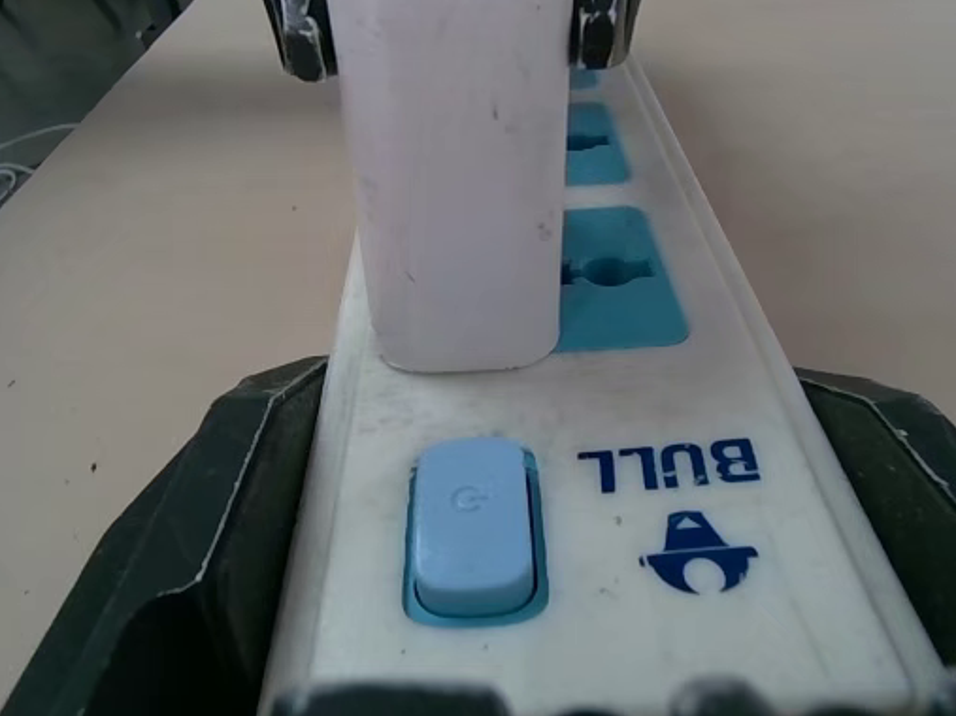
Q: Exchanging the power strip with the blue switch, does the power strip travel toward the image's left or right side?
A: left
Q: If the image were rotated 180 degrees in its own plane, which side of the power strip would the white charger be on, right or left?
A: right
